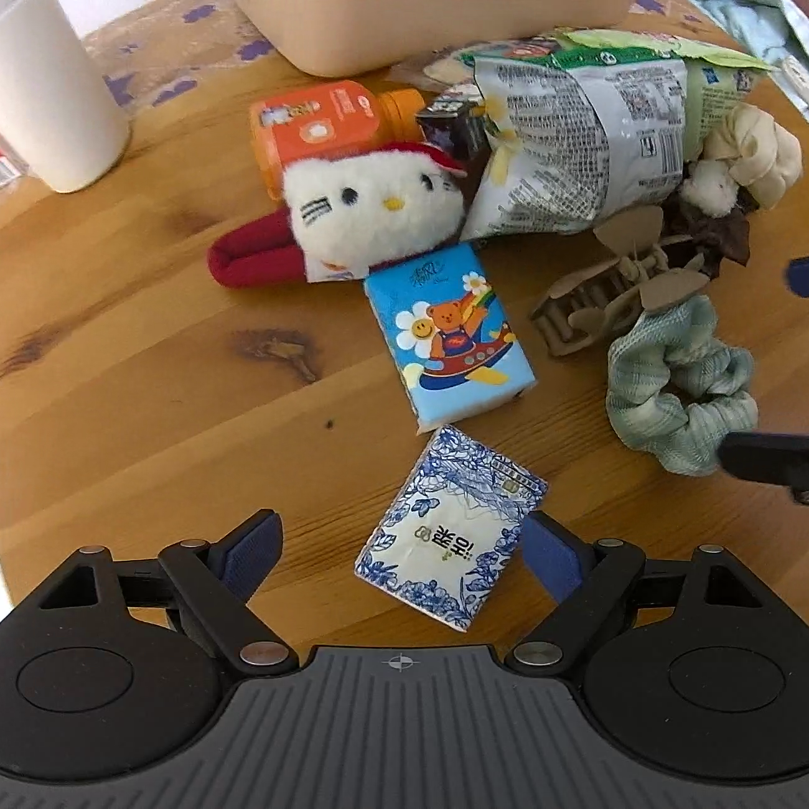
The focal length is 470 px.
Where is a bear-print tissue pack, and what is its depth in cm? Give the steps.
Position in the image: (460, 358)
Endpoints: (420, 257), (480, 413)
Apparent size = sqrt((480 - 420)**2 + (413 - 257)**2) = 167 px
Actual size ~ 6.1 cm
Depth = focal length * actual size / apparent size = 470 * 6.1 / 167 = 17.2 cm
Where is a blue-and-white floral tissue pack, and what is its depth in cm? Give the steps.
Position in the image: (442, 543)
Endpoints: (407, 602), (497, 453)
Apparent size = sqrt((497 - 407)**2 + (602 - 453)**2) = 174 px
Actual size ~ 5.9 cm
Depth = focal length * actual size / apparent size = 470 * 5.9 / 174 = 15.9 cm
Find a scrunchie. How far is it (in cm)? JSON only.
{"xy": [674, 346], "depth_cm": 15.7}
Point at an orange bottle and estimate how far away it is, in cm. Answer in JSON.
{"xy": [339, 119], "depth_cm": 15.7}
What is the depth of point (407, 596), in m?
0.146
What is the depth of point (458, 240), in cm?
17.0
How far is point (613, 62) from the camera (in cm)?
11.3
